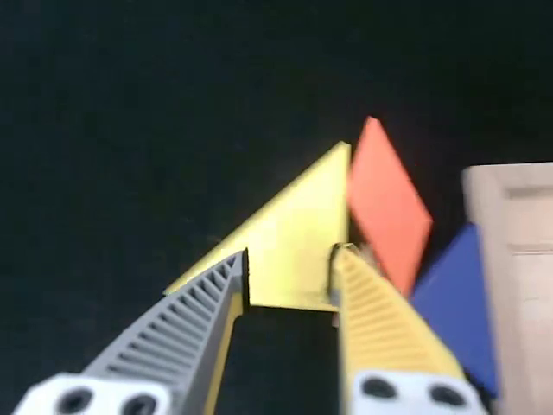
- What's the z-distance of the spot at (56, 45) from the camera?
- Depth: 17.9 centimetres.
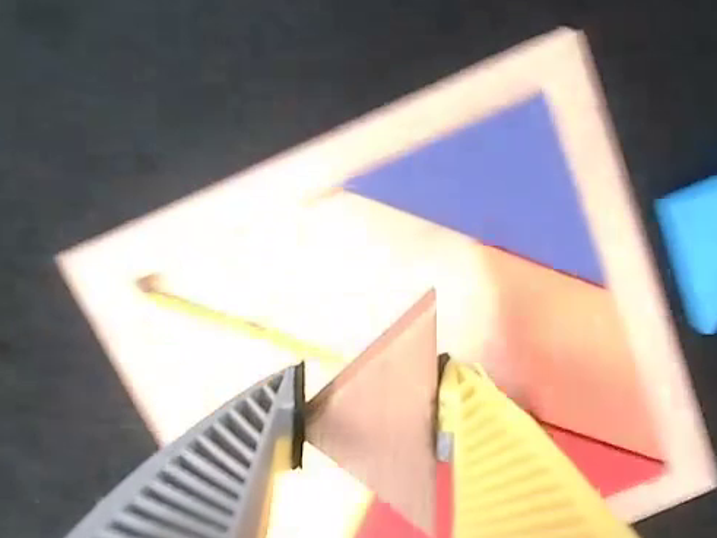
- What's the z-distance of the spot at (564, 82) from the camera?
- Depth: 14.3 centimetres.
